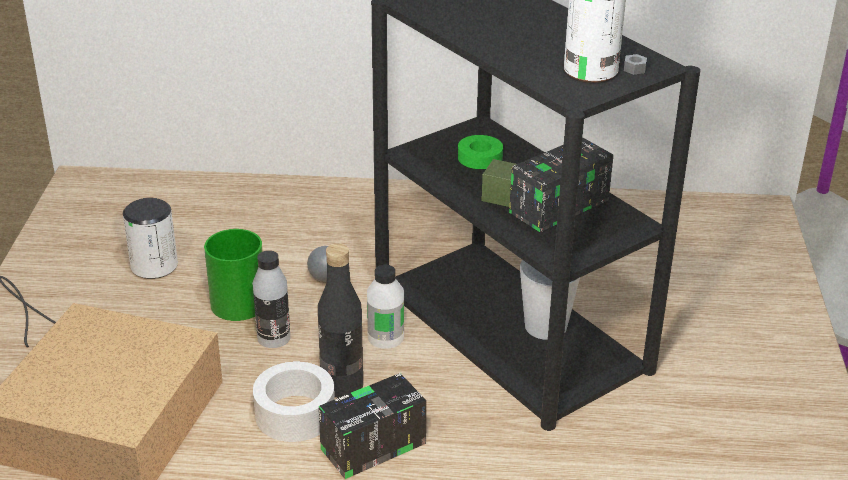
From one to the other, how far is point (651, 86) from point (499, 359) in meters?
0.497

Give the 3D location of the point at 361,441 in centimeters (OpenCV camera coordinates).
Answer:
(-8.0, 25.7, 161.2)

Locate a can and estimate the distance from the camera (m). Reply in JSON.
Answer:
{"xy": [150, 238], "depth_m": 1.941}

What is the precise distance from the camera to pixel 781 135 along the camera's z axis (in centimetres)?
214.3

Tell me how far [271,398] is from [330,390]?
94 mm

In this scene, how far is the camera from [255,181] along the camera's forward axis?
7.321 ft

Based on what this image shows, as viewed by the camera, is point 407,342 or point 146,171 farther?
point 146,171

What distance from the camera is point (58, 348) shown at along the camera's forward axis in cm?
170.4

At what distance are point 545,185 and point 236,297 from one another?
0.526 m

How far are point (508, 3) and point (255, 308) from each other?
0.564 meters

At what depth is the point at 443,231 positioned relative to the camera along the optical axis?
6.910 ft

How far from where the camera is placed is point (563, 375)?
1.788 meters

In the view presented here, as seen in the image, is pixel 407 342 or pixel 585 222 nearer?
pixel 585 222

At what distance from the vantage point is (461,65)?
2108 millimetres

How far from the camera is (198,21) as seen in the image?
2.093 m

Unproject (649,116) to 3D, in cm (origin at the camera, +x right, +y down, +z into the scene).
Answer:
(38.2, -20.9, 213.9)

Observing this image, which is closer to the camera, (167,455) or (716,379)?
(167,455)

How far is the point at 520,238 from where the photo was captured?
1654 millimetres
